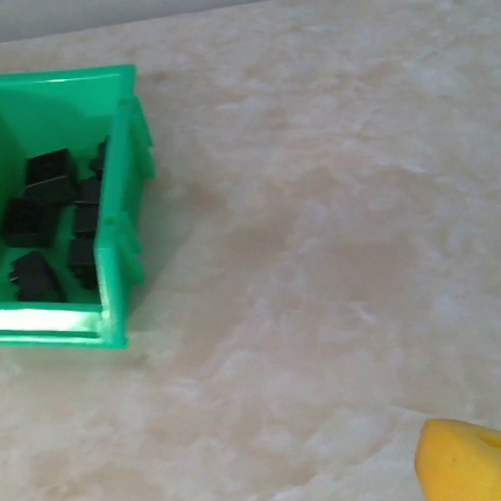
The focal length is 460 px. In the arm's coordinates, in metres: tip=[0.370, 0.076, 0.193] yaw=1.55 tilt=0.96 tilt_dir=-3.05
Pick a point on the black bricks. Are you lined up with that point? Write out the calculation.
Black bricks: at (44, 207)
Where the gripper would land if lowered vertically: (245, 489)
Error right in the image ≈ -0.128 m
Error up in the image ≈ 0.182 m
Image right, in the arm's axes = (cos(yaw), sin(yaw)) = (cos(1.55), sin(1.55)) = (0.021, 1.000)
Image up, in the arm's axes = (-sin(yaw), cos(yaw)) = (-1.000, 0.021)
Move = error right * image right + error up * image up = -0.128 * (0.021, 1.000) + 0.182 * (-1.000, 0.021) = (-0.185, -0.124) m
New position = tip + move = (0.370, 0.076) + (-0.185, -0.124) = (0.185, -0.048) m
Distance to move = sqrt((-0.185)^2 + (-0.124)^2) = 0.223 m
Lined up (within 0.02 m)? 0.223 >= 0.02, so no
